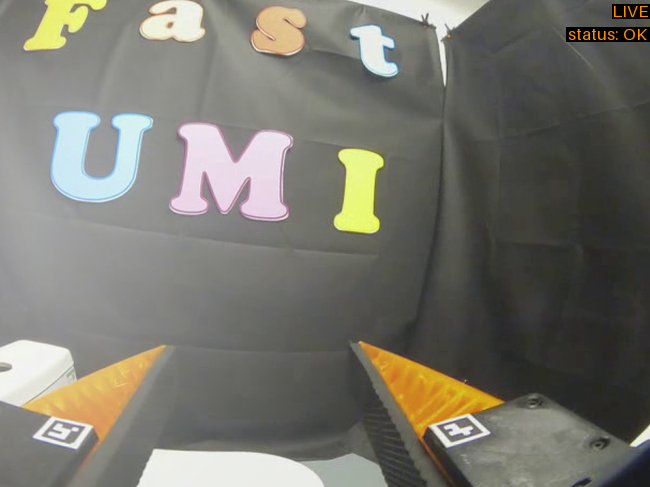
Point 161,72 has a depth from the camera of ninety-one centimetres.
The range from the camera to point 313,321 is one hundred eight centimetres.
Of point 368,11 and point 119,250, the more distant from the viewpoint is point 368,11.
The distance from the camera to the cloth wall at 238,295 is ninety-nine centimetres.
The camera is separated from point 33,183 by seventy-six centimetres.
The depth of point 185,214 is ninety-four centimetres.
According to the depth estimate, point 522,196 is ninety-five centimetres from the camera.
